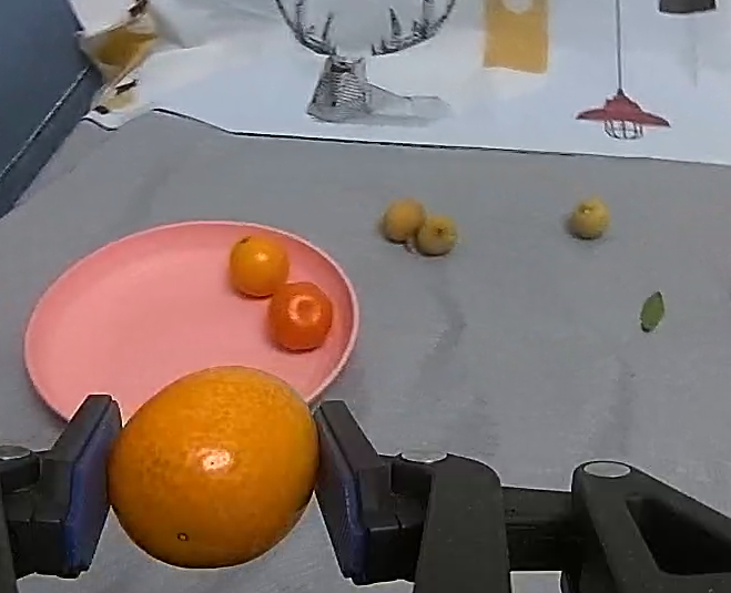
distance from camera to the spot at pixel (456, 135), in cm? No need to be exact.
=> 68 cm.
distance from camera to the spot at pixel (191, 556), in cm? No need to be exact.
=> 12 cm.
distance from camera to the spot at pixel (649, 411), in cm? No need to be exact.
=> 45 cm.
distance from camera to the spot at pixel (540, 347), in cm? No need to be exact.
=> 49 cm.
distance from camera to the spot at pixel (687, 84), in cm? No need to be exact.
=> 70 cm.
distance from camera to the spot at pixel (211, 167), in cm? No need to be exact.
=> 66 cm.
